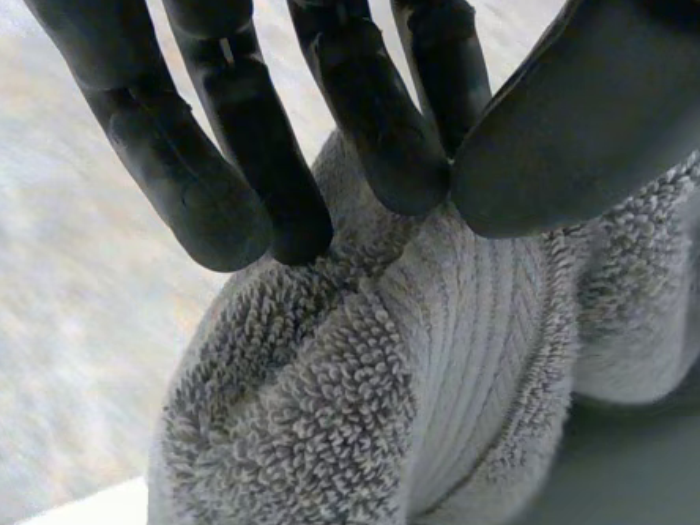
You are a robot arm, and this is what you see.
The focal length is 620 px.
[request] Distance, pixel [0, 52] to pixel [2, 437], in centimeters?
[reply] 37.0 centimetres
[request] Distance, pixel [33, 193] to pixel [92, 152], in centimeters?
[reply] 6.8 centimetres
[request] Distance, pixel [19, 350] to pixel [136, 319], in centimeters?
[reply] 11.4 centimetres
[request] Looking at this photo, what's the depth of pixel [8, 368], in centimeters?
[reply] 64.5 centimetres
